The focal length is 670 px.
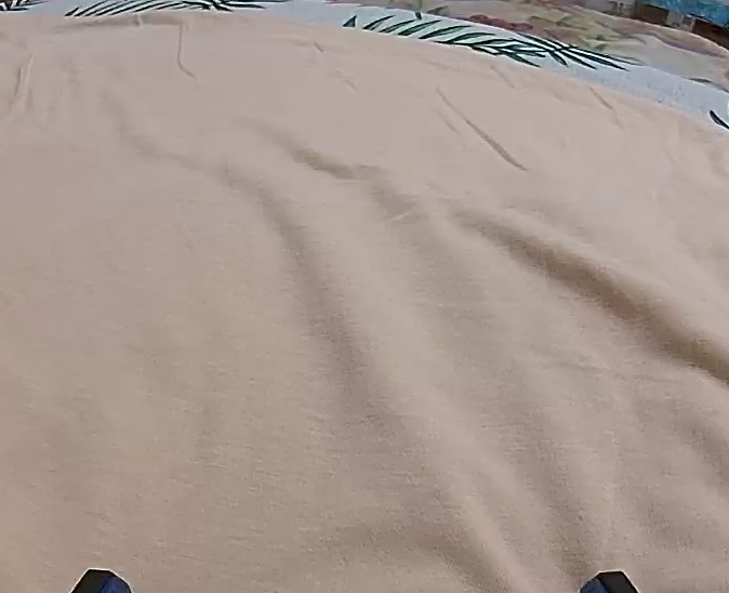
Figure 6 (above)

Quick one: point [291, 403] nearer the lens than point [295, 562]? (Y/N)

N.

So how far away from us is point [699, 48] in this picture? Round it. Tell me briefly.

Approximately 123 cm.

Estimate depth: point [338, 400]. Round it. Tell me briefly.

The depth is 15 cm.

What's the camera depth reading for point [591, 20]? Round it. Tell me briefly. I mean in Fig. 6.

Maybe 128 cm.

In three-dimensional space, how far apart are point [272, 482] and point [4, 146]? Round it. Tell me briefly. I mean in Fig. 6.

It's about 20 cm.

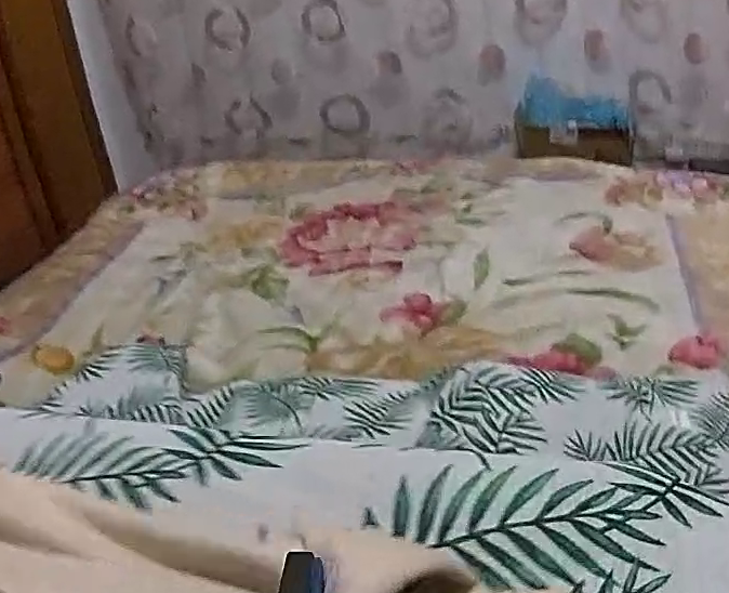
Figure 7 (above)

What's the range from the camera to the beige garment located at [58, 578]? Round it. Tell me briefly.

The depth is 17 cm.

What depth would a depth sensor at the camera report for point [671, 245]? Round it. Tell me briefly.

The camera is 98 cm from point [671, 245].

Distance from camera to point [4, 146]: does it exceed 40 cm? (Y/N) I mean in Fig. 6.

N.

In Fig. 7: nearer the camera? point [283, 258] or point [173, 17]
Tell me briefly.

Point [283, 258], by the look of it.

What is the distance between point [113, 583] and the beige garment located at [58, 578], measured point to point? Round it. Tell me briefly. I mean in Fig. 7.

Around 2 cm, point to point.

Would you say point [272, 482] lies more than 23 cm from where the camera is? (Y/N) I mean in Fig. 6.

N.

